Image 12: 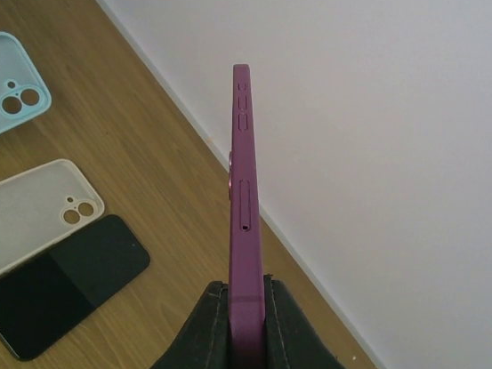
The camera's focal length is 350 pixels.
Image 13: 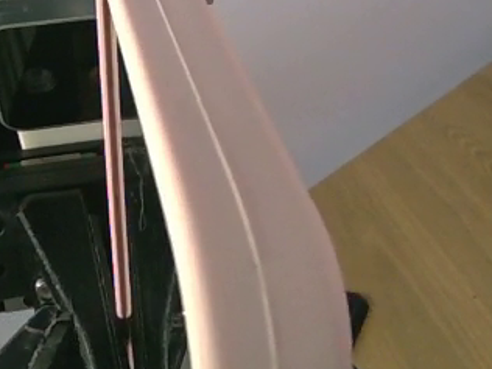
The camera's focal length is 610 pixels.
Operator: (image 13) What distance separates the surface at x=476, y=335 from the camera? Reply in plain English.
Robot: The surface at x=476, y=335 lies at roughly 50.6 cm from the camera.
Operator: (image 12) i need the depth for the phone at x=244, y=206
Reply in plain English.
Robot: The distance between the lens and the phone at x=244, y=206 is 10.1 cm.
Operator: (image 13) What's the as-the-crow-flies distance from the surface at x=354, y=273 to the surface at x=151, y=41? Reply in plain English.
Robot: The direct distance between the surface at x=354, y=273 and the surface at x=151, y=41 works out to 57.9 cm.
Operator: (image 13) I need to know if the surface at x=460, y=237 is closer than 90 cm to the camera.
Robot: yes
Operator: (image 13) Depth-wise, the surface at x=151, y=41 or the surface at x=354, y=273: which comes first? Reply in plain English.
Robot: When the surface at x=151, y=41 and the surface at x=354, y=273 are compared by distance to the camera, the closer is the surface at x=151, y=41.
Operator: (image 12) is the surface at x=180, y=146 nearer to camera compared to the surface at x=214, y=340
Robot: no
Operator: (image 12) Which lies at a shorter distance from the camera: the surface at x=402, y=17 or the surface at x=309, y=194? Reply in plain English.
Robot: The nearer to the camera, of the surface at x=402, y=17 and the surface at x=309, y=194, is the surface at x=402, y=17.
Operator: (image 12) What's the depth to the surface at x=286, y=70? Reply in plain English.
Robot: The surface at x=286, y=70 lies at roughly 46.6 cm from the camera.
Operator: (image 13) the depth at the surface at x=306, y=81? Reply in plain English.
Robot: In camera coordinates, the surface at x=306, y=81 has a depth of 76.4 cm.
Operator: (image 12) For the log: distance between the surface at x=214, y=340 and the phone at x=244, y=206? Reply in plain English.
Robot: Measured in 3D, the distance from the surface at x=214, y=340 to the phone at x=244, y=206 is 4.3 cm.
